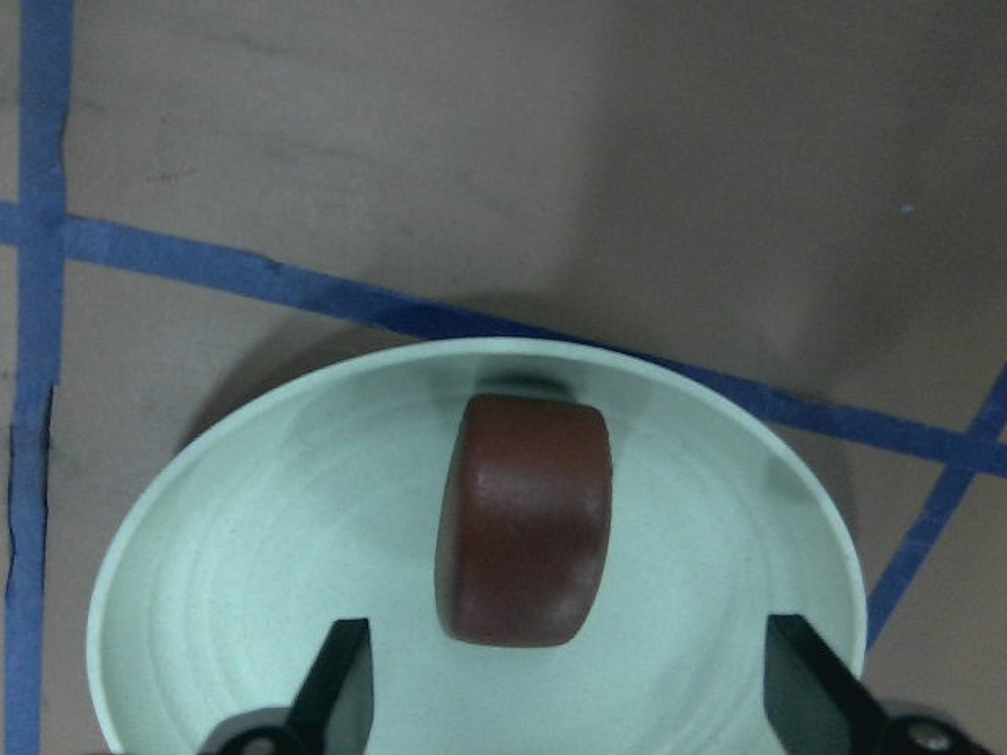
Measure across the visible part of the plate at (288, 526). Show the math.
Actual size ≈ 17.4 cm
Edge pixels: (110, 546), (852, 546)
Size in pixels = 852 - 110 = 742 px
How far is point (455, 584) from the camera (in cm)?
15.7
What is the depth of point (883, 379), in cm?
18.9
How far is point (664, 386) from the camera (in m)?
0.159
